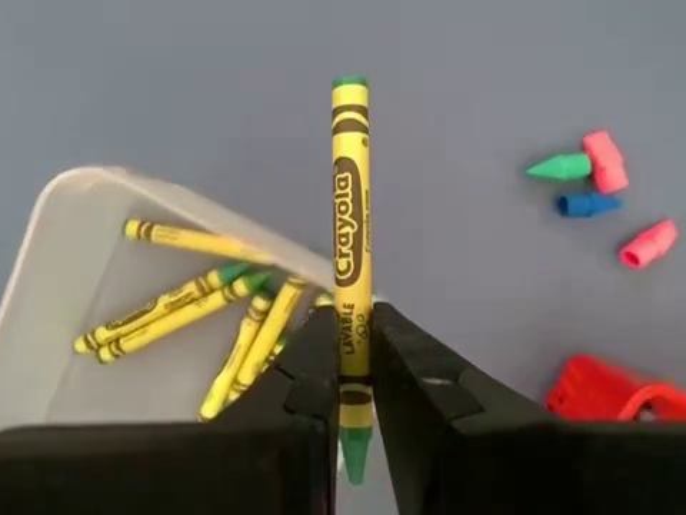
1. distance camera the spot at pixel <536, 129>
19.8 centimetres
2. depth from camera for the yellow crayon located at <348, 272>
10.3 centimetres
3. Compute the depth of the spot at pixel <680, 105> in camera coordinates.
19.7 centimetres
4. quick q: the spot at pixel <646, 342> under 40 centimetres from the cam? True or false?
true
